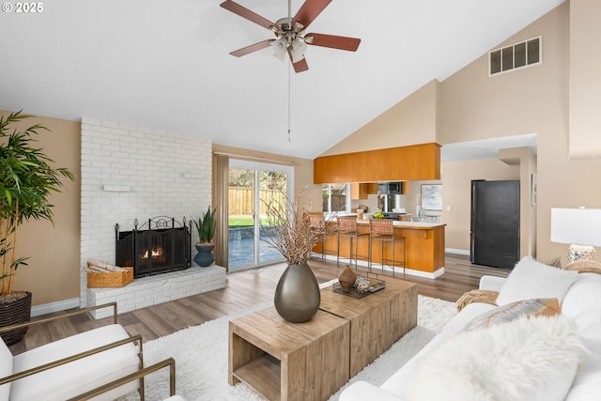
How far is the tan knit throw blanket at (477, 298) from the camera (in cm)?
247.9
